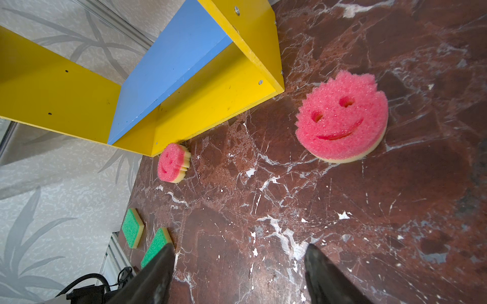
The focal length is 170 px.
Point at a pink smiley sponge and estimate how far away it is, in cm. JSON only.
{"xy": [342, 118], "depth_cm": 20.5}
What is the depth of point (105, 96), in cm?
53.3
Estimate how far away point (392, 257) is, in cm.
17.7
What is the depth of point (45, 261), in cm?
56.6
